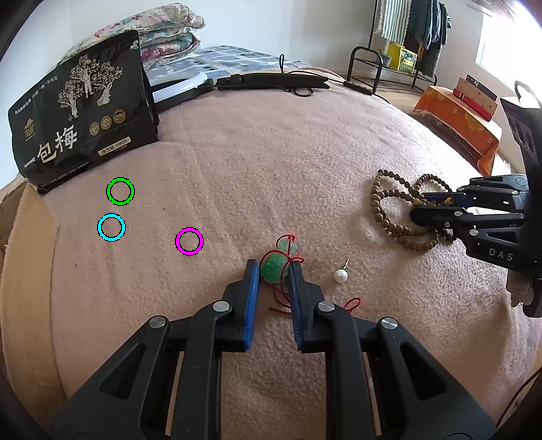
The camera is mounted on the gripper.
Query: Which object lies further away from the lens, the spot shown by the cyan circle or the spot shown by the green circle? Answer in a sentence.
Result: Between the spot shown by the cyan circle and the spot shown by the green circle, the more distant from the lens is the spot shown by the green circle.
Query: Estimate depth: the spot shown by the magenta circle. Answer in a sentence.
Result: The scene depth at the spot shown by the magenta circle is 13.7 centimetres.
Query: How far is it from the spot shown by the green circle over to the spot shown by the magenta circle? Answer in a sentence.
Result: The straight-line distance between the spot shown by the green circle and the spot shown by the magenta circle is 10.4 centimetres.
